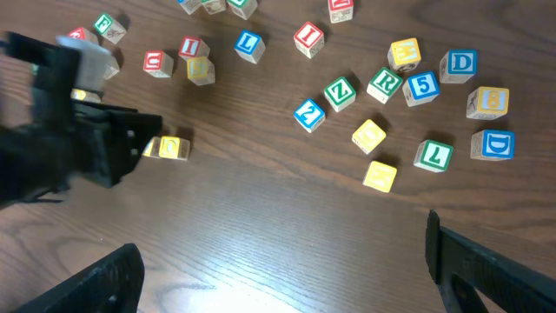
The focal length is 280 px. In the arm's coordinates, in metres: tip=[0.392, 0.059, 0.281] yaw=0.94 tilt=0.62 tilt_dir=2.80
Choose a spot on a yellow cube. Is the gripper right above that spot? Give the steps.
Yellow cube: at (380, 173)
Spot straight below the gripper: (319, 217)
Offset right in the image ≈ 0.075 m
Offset up in the image ≈ 0.053 m
Image right, in the arm's axes = (cos(yaw), sin(yaw)) = (cos(0.94), sin(0.94)) = (0.590, 0.808)
Image up, in the arm's axes = (-sin(yaw), cos(yaw)) = (-0.808, 0.590)
Move = offset right · image right + offset up · image up = 0.075 · (0.590, 0.808) + 0.053 · (-0.808, 0.590) = (0.001, 0.092) m
Goal = tip + move = (0.392, 0.059) + (0.001, 0.092) = (0.393, 0.151) m
Length of the move = √(0.001² + 0.092²) = 0.092 m
Lined up (within 0.02 m)? 0.092 ≥ 0.02, so no
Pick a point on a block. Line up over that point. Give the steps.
Block: at (489, 98)
Spot straight below the gripper: (319, 217)
Offset right in the image ≈ 0.198 m
Offset up in the image ≈ 0.137 m
Image right, in the arm's axes = (cos(yaw), sin(yaw)) = (cos(0.94), sin(0.94)) = (0.590, 0.808)
Image up, in the arm's axes = (-sin(yaw), cos(yaw)) = (-0.808, 0.590)
Move = offset right · image right + offset up · image up = 0.198 · (0.590, 0.808) + 0.137 · (-0.808, 0.590) = (0.006, 0.241) m
Goal = tip + move = (0.392, 0.059) + (0.006, 0.241) = (0.398, 0.300) m
Length of the move = √(0.006² + 0.241²) = 0.241 m
Lined up before moving (within 0.02 m)? 0.241 ≥ 0.02, so no
